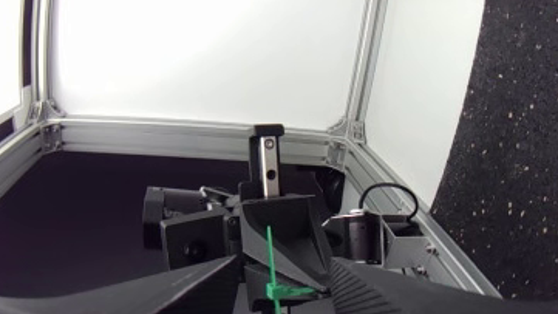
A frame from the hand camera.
What is the true 3D distance from the spot at <244, 88> to the spot at <59, 14>?
Answer:
48.1 centimetres
From the camera's point of view, which is nearer: the spot at <65, 263> or the spot at <59, 14>?
Answer:
the spot at <59, 14>
What's the distance to the spot at <244, 88> from the camera position?
Answer:
78.8 centimetres
Along the viewing direction, how far away is the spot at <547, 254>?
Answer:
27.6 centimetres
What's nearer the camera in this picture, the spot at <136, 107> or the spot at <399, 143>?
Answer:
the spot at <399, 143>
What's the distance to the spot at <513, 105> from the camera position?
Answer:
34.4 centimetres
